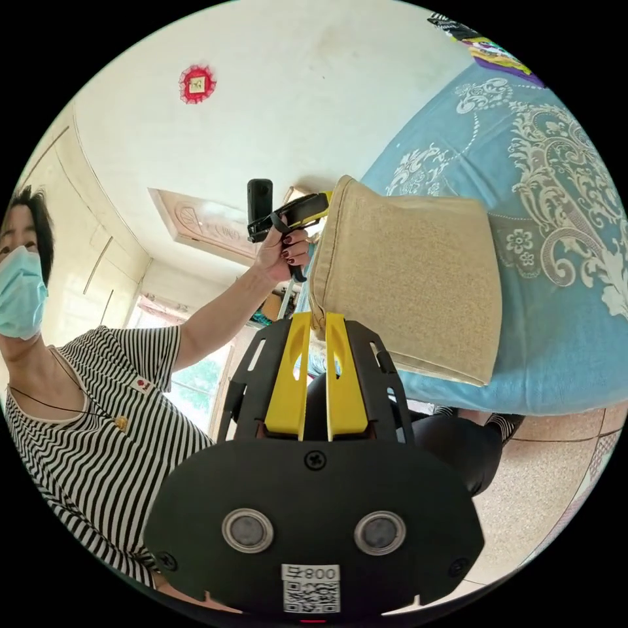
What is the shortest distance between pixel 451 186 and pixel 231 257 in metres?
2.393

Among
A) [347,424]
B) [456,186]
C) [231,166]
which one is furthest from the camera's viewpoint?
[231,166]

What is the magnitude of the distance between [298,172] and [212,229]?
1.351 metres

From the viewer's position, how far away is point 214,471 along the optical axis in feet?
0.124

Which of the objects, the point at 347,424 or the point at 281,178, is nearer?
the point at 347,424

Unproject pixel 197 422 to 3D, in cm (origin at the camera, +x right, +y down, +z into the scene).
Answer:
(-217.6, 189.5, 265.9)

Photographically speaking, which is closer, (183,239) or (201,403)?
(183,239)

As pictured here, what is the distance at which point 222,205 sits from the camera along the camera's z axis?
130.5cm

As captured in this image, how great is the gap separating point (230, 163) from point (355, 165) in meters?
0.786

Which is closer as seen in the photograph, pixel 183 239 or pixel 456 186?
pixel 456 186

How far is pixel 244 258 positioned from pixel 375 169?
194.9 cm

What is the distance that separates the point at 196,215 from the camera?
1.505 m

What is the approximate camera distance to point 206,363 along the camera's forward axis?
2917 mm

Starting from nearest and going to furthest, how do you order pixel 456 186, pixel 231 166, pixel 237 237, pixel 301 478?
pixel 301 478 → pixel 456 186 → pixel 231 166 → pixel 237 237

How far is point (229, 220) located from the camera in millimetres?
1525

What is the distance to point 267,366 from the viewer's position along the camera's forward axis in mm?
81

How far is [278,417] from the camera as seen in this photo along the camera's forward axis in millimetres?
62

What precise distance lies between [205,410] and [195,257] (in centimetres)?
264.1

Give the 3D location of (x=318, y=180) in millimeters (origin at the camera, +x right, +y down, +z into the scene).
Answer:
(15, -803, 886)

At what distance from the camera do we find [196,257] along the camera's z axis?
90.40 inches

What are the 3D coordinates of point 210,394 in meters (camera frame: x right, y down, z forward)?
(-1.904, 1.343, 2.860)

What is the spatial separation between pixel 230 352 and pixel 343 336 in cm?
324.3

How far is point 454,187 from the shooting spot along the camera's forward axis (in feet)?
0.750
